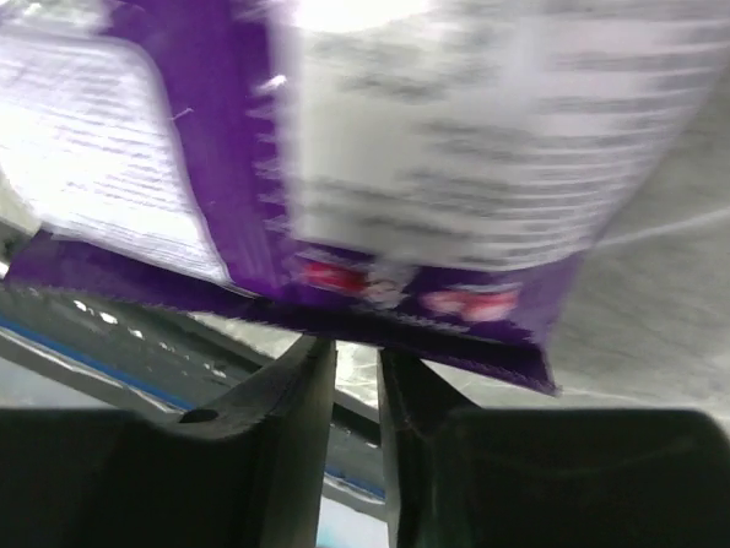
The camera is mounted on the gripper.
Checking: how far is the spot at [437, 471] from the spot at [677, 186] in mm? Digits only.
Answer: 74
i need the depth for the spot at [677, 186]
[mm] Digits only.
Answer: 87
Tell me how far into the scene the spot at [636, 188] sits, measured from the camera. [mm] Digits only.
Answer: 90
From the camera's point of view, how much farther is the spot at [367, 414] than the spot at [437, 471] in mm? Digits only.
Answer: 167
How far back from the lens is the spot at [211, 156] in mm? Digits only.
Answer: 71
